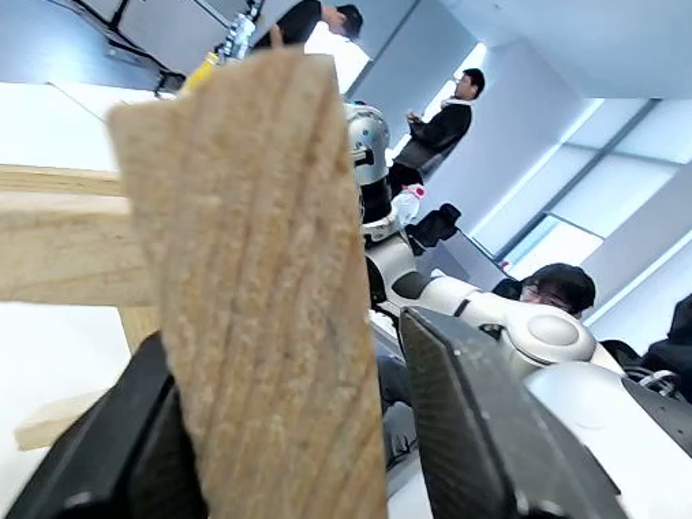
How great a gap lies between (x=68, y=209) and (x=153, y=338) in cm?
4.6

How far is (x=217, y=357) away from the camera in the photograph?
0.06 meters

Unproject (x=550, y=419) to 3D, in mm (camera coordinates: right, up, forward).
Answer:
(30, -24, 61)

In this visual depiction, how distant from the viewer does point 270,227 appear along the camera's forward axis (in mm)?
62

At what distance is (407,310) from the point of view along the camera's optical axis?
0.317 feet

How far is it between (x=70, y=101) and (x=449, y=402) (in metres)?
1.02

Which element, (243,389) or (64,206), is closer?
(243,389)

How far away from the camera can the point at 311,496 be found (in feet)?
0.20

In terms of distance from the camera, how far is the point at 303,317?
6.1 cm

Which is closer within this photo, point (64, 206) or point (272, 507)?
point (272, 507)

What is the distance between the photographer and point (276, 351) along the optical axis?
61mm

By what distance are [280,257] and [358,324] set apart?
1.5 centimetres

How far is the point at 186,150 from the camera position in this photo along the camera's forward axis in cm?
6.2

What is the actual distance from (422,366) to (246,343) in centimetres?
3.9

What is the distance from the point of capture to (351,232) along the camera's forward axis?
6.2 centimetres

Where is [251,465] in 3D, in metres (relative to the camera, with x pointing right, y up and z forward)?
(-0.014, -0.031, 0.060)

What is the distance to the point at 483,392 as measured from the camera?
6.3cm

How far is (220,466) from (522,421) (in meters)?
0.04

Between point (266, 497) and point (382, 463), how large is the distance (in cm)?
1.9

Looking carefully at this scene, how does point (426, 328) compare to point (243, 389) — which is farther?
point (426, 328)

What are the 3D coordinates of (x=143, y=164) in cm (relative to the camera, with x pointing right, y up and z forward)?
(-3.0, 1.4, 6.2)
